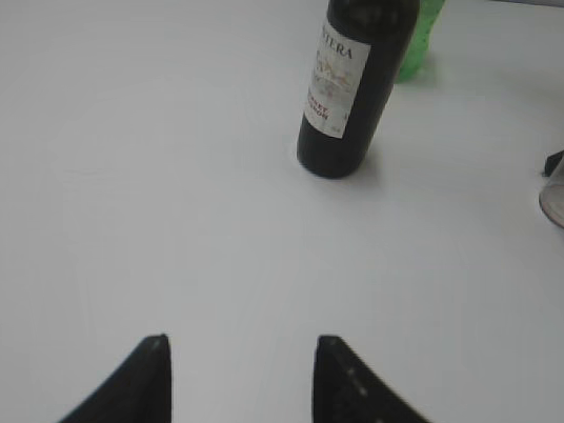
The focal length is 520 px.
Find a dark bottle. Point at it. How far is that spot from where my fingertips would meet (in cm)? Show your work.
Where the fingertips would meet: pixel (241, 371), depth ≈ 12.0 cm
Dark bottle: pixel (365, 37), depth ≈ 33.3 cm
Forward = object depth − fingertip depth = 33.3 − 12.0 = 21.3 cm
Right of the fingertips ≈ 8.4 cm
Down from the fingertips ≈ -15.8 cm
Straight-line distance = √(forward² + right² + down²) = √(21.3² + 8.4² + (-15.8)²) = 27.8 cm
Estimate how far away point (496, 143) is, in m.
0.474
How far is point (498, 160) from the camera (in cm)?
46.1
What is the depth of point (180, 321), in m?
0.353
